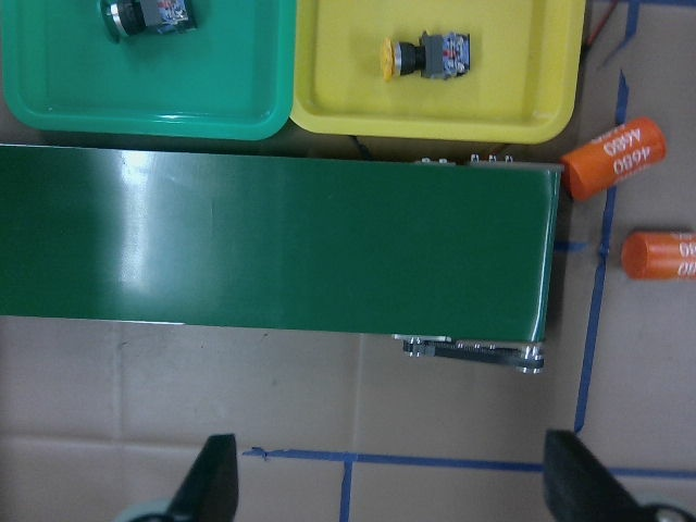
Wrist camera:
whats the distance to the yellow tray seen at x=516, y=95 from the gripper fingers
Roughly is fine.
Around 407 millimetres, I'd say.
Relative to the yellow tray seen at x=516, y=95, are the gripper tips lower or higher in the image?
In the image, the gripper tips appear lower than the yellow tray seen at x=516, y=95.
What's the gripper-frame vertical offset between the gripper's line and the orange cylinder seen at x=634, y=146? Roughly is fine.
Looks like 132 millimetres up.
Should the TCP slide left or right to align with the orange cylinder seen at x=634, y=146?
I'm going with right.
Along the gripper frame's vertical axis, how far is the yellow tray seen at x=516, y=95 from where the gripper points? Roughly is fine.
Go 185 millimetres up.
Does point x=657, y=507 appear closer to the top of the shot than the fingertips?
No.
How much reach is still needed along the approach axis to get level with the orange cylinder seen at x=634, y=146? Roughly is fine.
That'd be 290 millimetres.
